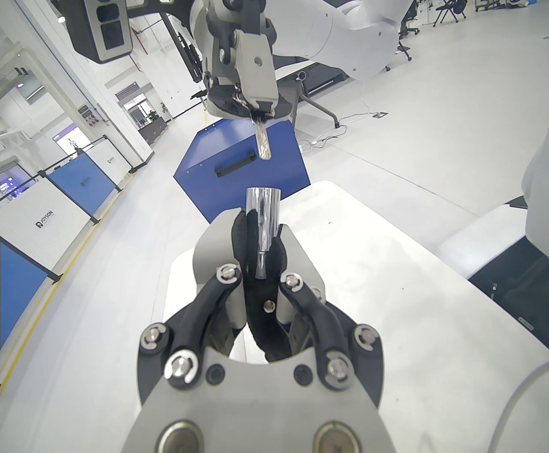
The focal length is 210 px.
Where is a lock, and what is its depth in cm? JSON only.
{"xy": [262, 214], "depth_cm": 11.2}
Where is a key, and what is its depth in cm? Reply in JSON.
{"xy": [262, 143], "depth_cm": 13.0}
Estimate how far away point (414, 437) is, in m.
0.212
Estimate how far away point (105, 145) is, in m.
4.957
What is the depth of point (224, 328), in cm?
8.3
